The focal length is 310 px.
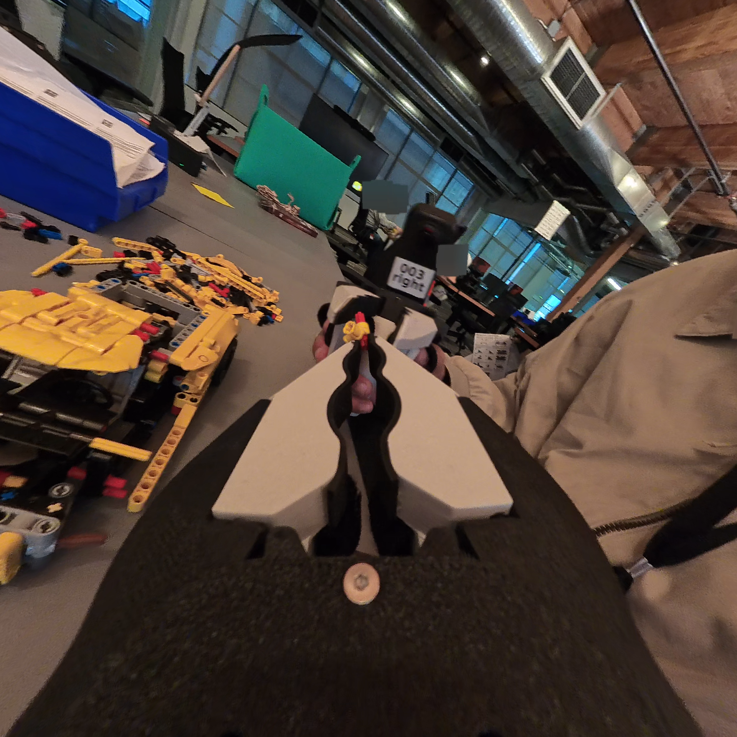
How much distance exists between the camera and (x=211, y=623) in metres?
0.045

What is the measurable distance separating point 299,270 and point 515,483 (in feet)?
2.240

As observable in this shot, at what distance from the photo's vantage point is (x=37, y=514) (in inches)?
4.81

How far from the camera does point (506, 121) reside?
15.488 feet

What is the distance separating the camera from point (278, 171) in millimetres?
1172

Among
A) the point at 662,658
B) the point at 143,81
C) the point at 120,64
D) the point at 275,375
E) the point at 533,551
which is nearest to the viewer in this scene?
the point at 533,551

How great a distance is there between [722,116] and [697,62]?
3.622 feet

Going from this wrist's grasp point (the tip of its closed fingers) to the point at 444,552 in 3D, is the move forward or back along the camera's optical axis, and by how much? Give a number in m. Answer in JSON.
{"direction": "back", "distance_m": 0.096}

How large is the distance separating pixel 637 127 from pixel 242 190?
5.197 meters

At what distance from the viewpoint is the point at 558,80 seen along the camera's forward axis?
2.875 m

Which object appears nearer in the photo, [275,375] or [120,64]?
[275,375]

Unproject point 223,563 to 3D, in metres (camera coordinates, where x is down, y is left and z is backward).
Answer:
(0.035, 0.026, -0.056)

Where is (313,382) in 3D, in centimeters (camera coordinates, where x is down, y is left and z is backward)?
(0.4, 1.8, -10.2)

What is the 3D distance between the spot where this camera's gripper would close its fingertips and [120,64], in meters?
7.018

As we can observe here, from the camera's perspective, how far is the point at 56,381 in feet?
0.503

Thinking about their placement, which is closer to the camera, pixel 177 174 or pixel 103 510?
pixel 103 510

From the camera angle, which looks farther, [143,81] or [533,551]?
[143,81]

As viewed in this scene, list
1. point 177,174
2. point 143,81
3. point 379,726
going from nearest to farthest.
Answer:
point 379,726 → point 177,174 → point 143,81

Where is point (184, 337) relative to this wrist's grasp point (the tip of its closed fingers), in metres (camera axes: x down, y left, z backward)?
(-0.008, 0.133, -0.070)

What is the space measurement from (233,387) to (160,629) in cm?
25.5

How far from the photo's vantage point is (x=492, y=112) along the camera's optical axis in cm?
471.9

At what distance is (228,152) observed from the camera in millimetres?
2324

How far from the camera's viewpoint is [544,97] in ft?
10.073

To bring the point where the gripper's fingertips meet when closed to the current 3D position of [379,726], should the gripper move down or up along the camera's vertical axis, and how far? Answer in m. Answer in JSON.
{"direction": "down", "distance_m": 0.057}

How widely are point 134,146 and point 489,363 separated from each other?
2577mm

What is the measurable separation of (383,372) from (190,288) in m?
0.318

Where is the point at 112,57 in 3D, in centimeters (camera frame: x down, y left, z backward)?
(-431.8, 355.6, -429.2)
